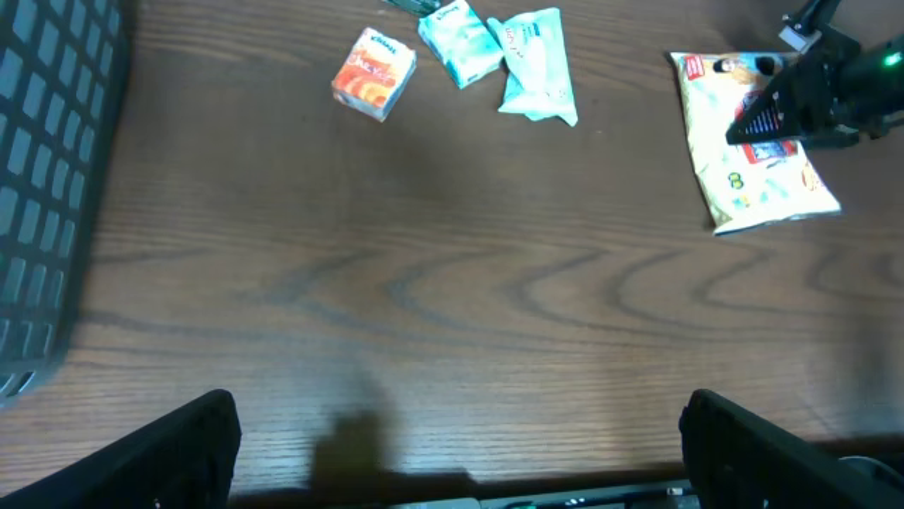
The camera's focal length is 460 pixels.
[request] Would a 1in slot accommodate the orange box widthwise?
[reply] No.
[request] Please report the distance between the lens and the orange box. Give it in inches. Number only.
[reply] 16.6
